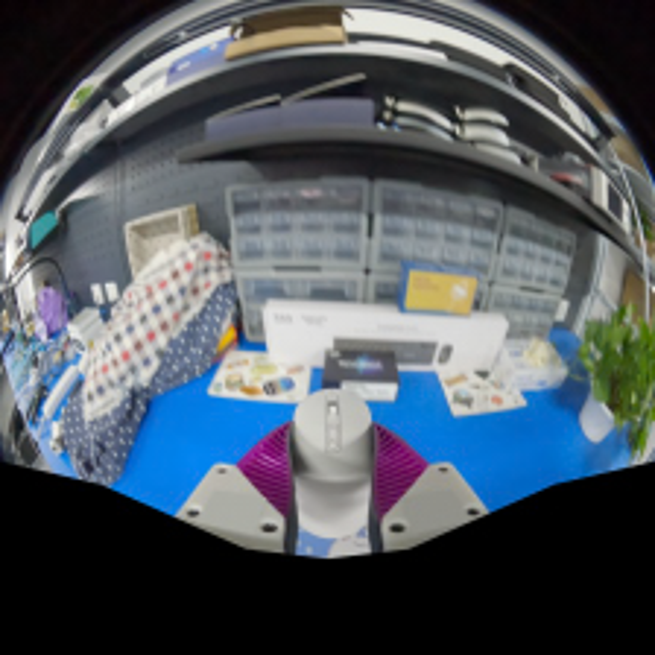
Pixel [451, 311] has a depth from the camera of 446 millimetres.
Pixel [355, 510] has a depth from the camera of 129 millimetres.
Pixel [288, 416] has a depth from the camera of 426 millimetres.
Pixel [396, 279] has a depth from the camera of 490 millimetres.
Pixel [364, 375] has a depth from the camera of 448 millimetres.
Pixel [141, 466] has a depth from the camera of 294 millimetres.
